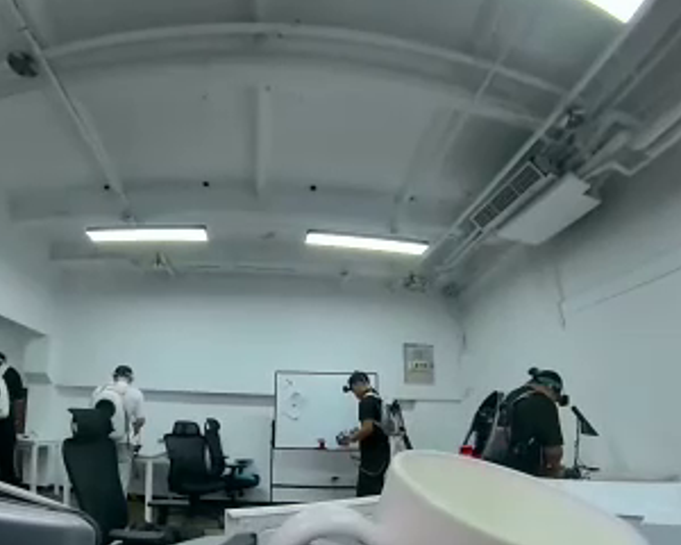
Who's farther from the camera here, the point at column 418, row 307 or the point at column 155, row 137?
the point at column 418, row 307
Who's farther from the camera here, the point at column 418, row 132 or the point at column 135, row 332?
the point at column 135, row 332
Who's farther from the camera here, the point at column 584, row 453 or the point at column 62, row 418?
the point at column 62, row 418
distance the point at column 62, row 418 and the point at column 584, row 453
593 centimeters
